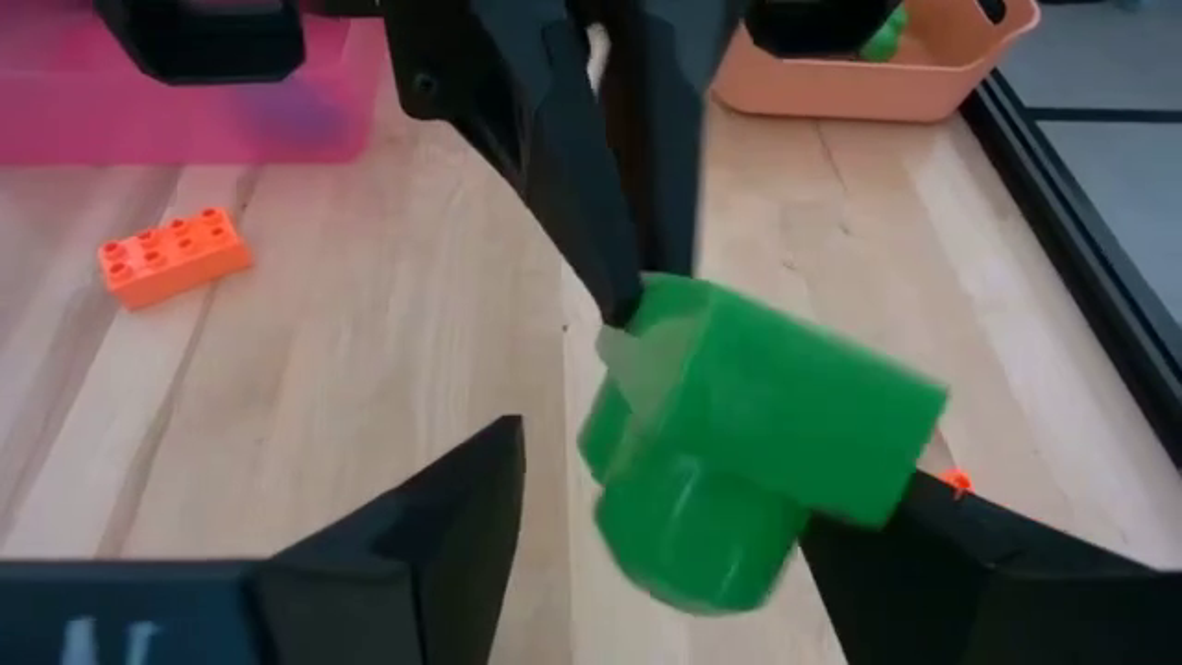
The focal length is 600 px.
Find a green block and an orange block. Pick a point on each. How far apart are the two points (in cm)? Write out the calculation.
Green block: at (758, 425), depth ≈ 6.6 cm
Orange block: at (178, 255), depth ≈ 30.4 cm
Gap in the image plane ≈ 23.8 cm
Depth gap = 30.4 − 6.6 = 23.8 cm
Total distance = √(gap in the image plane² + depth gap²) = √(23.8² + 23.8²) = 33.7 cm
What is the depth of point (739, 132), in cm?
40.7
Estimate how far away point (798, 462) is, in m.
0.067
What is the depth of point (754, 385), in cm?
6.6
